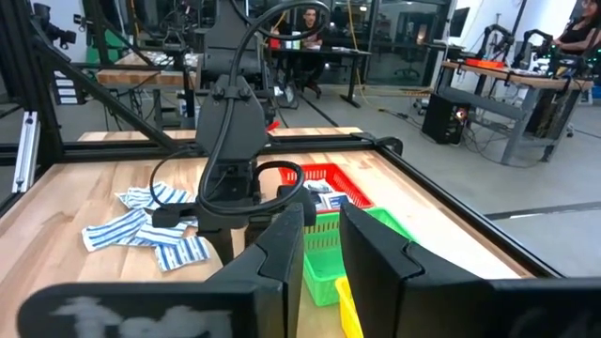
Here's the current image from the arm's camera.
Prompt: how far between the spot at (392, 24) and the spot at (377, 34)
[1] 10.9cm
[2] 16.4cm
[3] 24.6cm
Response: [3]

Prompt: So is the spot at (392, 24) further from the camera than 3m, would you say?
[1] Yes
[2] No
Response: [1]

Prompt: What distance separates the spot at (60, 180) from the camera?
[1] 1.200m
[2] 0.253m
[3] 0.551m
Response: [3]

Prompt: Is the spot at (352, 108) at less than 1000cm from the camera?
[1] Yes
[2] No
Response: [1]

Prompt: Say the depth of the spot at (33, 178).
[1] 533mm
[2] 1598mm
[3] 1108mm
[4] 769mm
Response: [1]

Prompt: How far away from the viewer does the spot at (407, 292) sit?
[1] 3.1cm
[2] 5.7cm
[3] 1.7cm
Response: [2]

